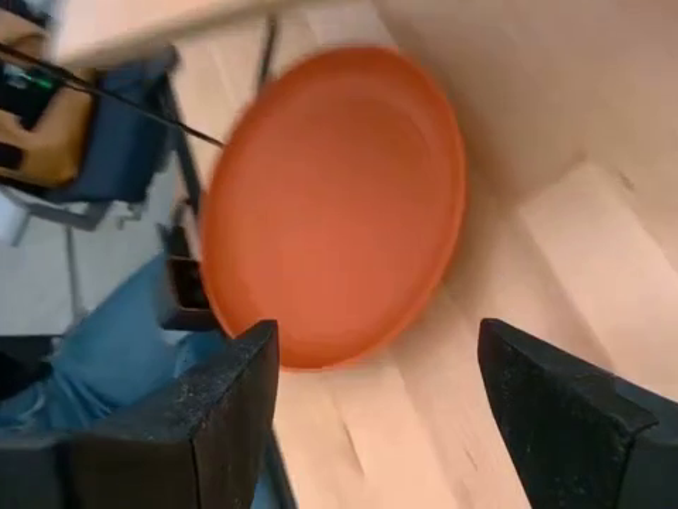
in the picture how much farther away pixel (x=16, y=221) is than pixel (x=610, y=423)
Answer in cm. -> 94.8 centimetres
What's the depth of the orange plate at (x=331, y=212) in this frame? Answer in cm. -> 29.2 centimetres
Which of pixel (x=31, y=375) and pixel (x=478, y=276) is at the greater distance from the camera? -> pixel (x=31, y=375)
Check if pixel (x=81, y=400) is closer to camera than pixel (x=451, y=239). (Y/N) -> N
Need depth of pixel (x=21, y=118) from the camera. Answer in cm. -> 61.9 centimetres
